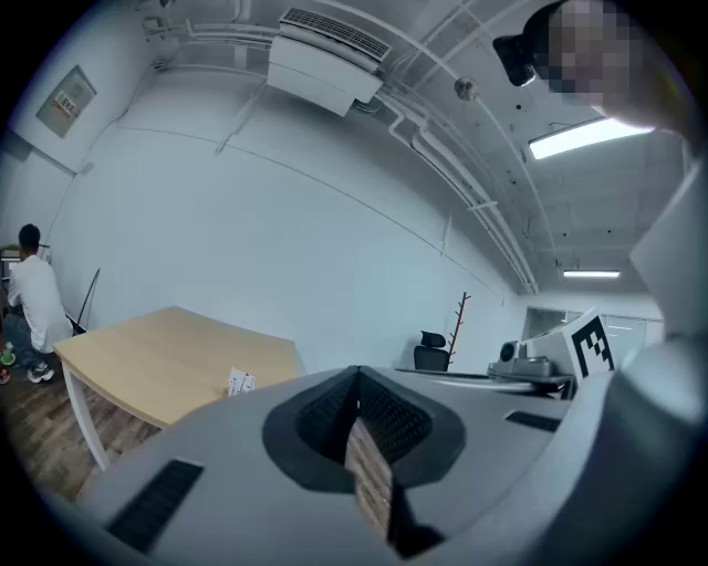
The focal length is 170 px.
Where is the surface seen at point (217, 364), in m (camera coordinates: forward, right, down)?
(0.564, -0.593, 0.355)

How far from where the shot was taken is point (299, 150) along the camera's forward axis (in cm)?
119.9

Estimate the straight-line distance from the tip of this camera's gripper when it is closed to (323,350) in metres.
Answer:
1.35

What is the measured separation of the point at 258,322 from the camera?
1127 mm

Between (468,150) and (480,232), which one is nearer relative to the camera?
(468,150)

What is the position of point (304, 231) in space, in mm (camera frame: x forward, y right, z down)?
(1249, -385, -403)

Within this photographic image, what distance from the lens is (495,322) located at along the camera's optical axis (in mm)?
2567

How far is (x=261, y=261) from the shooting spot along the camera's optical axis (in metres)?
1.13

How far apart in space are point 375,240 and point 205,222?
55.28 inches

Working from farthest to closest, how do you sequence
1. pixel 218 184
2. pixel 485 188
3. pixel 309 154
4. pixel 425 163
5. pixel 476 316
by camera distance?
pixel 476 316, pixel 425 163, pixel 485 188, pixel 309 154, pixel 218 184

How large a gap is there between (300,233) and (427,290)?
4.680 feet

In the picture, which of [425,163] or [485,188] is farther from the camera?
[425,163]

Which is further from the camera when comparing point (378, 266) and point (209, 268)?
point (378, 266)

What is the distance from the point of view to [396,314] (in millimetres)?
1604

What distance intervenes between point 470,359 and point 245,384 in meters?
3.02

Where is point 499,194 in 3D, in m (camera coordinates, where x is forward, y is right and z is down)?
(1.501, 1.766, -1.082)

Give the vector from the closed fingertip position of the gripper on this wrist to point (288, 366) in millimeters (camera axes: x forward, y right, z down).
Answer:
(711, -366, 404)

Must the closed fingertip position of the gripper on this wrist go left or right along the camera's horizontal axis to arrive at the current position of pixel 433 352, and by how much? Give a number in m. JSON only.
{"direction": "right", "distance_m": 0.768}

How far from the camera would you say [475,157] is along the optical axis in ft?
4.39

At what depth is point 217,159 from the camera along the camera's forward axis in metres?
0.93

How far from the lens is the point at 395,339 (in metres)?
1.61

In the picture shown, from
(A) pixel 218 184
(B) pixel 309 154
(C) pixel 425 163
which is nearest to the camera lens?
(A) pixel 218 184

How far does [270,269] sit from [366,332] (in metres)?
0.97

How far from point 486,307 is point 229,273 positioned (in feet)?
11.26

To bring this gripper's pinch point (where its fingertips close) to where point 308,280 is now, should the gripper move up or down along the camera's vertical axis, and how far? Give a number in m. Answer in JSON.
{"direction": "up", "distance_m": 0.074}

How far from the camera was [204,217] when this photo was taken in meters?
0.94

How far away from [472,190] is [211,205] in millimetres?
2481
